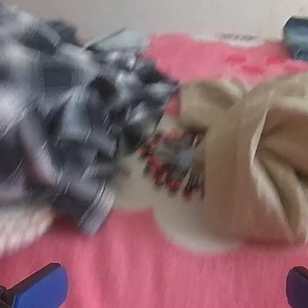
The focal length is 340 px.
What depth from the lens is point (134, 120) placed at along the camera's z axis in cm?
42.0

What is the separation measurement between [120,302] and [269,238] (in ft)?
0.452

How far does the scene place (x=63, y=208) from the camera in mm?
301

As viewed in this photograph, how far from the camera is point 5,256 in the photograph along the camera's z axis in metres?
0.281

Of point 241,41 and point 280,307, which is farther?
point 241,41

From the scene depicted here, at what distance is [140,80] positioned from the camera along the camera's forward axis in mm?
544

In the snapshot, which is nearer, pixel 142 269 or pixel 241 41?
pixel 142 269

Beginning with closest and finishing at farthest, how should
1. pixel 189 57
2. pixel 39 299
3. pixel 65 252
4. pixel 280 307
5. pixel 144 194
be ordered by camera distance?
pixel 39 299, pixel 280 307, pixel 65 252, pixel 144 194, pixel 189 57

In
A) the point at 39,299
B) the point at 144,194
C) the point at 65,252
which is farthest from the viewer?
the point at 144,194

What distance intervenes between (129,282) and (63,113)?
0.502ft

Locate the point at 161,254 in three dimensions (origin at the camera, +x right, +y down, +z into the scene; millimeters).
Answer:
(6, 86, 283)

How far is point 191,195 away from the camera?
34.1 cm

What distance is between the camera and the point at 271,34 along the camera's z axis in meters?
1.498

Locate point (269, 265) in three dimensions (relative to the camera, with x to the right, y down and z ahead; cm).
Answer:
(9.7, 9.3, 26.5)

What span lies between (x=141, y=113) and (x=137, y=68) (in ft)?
0.481

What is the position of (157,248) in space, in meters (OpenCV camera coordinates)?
(0.003, 0.082, 0.290)

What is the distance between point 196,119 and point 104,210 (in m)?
0.188

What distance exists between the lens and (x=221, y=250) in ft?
0.924

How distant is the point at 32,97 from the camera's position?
26.7 centimetres

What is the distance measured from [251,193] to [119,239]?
0.406 feet

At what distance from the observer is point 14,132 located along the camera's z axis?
258mm

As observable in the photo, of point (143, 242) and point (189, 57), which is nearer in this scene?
point (143, 242)

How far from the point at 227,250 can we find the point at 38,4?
5.924 ft
